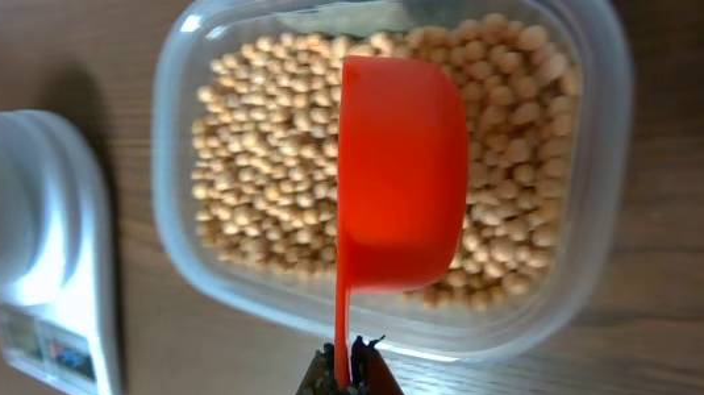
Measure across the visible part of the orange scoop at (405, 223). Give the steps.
Actual span: about 2.9 cm
Edge pixels: (338, 222), (461, 224)
Apparent span = sqrt((461 - 338)^2 + (224 - 222)^2) = 123 px
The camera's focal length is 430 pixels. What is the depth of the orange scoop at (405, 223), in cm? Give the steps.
Distance = focal length * actual span / apparent span = 430 * 2.9 / 123 = 10.1 cm
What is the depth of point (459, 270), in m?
0.144
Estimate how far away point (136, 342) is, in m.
0.316
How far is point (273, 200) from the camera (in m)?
0.173
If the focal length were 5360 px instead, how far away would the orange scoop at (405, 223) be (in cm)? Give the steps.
Distance = focal length * actual span / apparent span = 5360 * 2.9 / 123 = 126.4 cm
